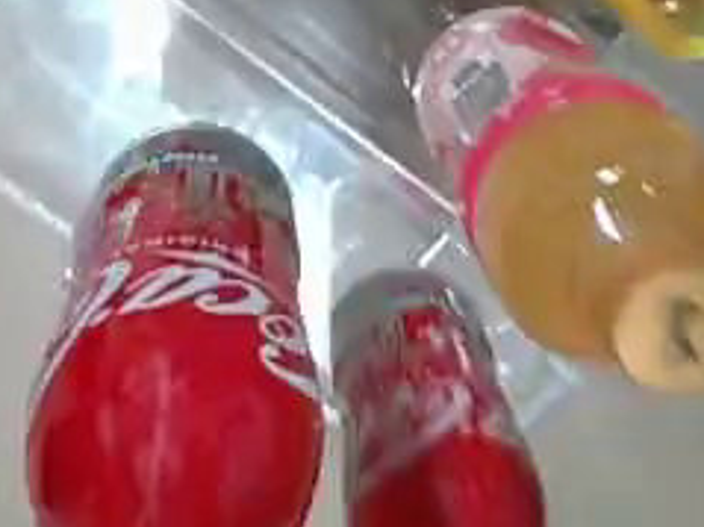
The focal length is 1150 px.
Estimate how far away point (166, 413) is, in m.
0.170
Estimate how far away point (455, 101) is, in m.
0.379
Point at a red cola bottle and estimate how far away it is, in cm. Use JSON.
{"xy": [178, 440], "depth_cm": 16.6}
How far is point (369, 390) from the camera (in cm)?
32.6
